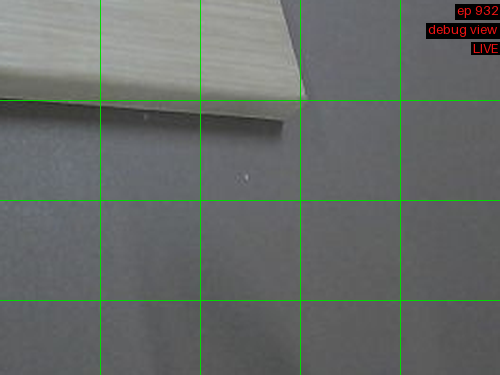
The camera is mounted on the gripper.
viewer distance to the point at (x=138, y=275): 284 mm
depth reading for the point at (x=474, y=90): 425 mm
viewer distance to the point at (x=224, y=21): 330 mm
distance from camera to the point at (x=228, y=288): 300 mm
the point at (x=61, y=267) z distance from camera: 270 mm
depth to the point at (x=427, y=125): 394 mm
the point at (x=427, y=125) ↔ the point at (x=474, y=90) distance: 47 mm
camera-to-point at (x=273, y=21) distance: 345 mm
